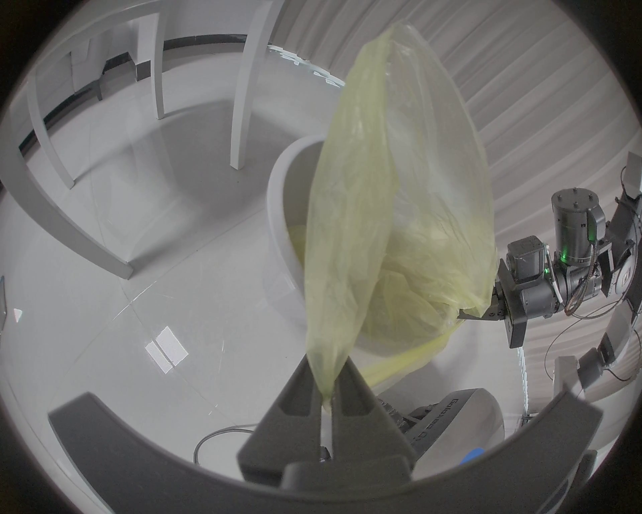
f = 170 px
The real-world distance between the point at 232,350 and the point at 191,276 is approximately 148mm.
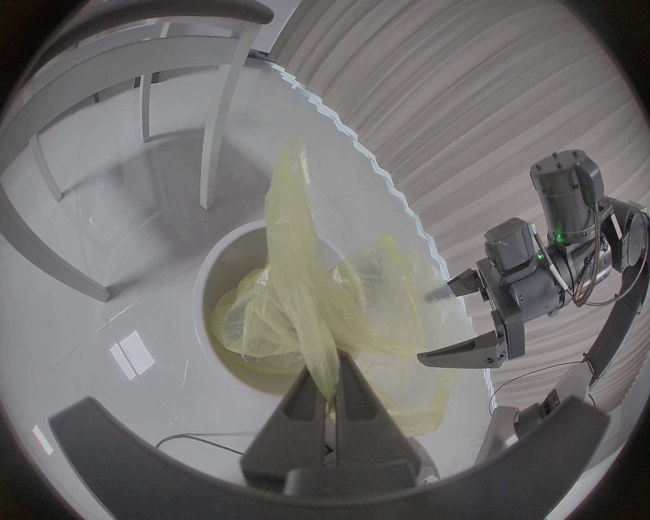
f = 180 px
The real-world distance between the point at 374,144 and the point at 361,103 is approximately 330mm.
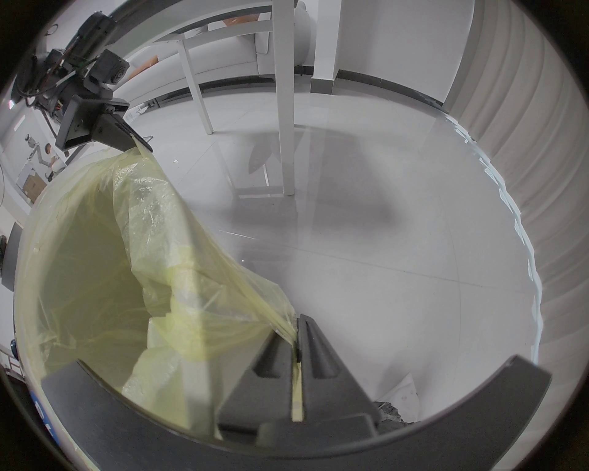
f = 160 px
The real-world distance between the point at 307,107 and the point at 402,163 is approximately 529mm.
